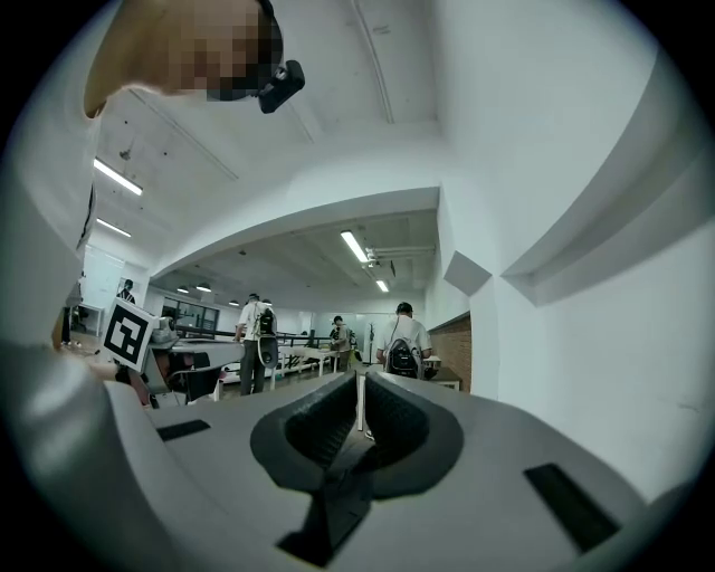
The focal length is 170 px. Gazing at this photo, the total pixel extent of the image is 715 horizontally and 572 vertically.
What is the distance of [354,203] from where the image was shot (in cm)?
122.7

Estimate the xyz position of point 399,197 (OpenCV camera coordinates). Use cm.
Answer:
(30.2, -67.9, 111.4)

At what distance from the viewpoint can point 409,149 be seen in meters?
1.149

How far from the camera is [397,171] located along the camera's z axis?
1116 mm

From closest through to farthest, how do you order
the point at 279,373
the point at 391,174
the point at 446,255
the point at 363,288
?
the point at 446,255 < the point at 391,174 < the point at 279,373 < the point at 363,288

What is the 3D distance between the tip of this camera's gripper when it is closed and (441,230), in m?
1.225

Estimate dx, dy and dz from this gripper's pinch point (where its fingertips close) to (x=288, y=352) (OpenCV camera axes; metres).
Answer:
(-1.915, 1.667, 4.280)

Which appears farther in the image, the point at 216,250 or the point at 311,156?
the point at 216,250

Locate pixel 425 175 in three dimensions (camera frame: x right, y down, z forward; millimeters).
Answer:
(481, -821, 1025)

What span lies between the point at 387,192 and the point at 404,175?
203 mm

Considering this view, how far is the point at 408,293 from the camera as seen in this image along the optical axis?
19.464ft

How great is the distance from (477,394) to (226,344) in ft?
3.685

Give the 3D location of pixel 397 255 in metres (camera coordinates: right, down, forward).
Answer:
(0.831, -0.750, 3.465)

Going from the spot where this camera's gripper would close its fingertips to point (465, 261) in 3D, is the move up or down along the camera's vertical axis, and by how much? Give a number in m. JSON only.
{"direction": "up", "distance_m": 0.197}

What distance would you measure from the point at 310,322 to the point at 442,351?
14.036 feet

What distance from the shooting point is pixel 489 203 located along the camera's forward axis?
2.088 feet

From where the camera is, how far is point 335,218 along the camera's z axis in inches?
55.32

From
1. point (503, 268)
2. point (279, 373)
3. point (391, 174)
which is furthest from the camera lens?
point (279, 373)

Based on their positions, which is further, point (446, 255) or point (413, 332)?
point (413, 332)

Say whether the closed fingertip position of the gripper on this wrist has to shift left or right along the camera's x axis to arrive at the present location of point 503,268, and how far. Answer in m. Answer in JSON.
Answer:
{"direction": "right", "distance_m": 0.627}

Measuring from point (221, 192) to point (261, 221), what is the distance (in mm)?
2052

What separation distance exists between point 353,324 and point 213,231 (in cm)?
475.8

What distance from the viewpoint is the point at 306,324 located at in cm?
569.9

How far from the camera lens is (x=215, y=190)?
246.5cm

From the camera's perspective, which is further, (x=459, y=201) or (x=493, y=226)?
(x=459, y=201)

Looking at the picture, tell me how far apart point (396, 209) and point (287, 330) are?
5.596 meters

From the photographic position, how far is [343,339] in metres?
4.917
